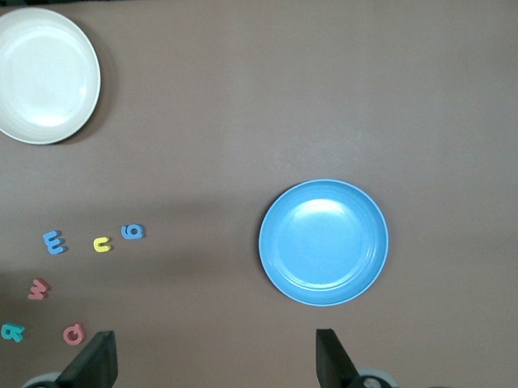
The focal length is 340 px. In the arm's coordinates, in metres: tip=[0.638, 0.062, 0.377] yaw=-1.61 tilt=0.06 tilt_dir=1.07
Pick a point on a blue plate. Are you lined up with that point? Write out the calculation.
Blue plate: pixel (323, 240)
Going straight down, the gripper lands at: (244, 228)
Offset right in the image ≈ 0.125 m
Offset up in the image ≈ -0.019 m
Image right, in the arm's axes = (cos(yaw), sin(yaw)) = (cos(-1.61), sin(-1.61)) = (-0.039, -0.999)
Image up, in the arm's axes = (-sin(yaw), cos(yaw)) = (0.999, -0.039)
Move = offset right × image right + offset up × image up = 0.125 × (-0.039, -0.999) + (-0.019) × (0.999, -0.039) = (-0.024, -0.124) m
Target = tip + move = (0.638, 0.062) + (-0.024, -0.124) = (0.614, -0.062) m
Distance to move = √((-0.024)² + (-0.124)²) = 0.126 m
Lined up (within 0.02 m)? 0.126 ≥ 0.02, so no
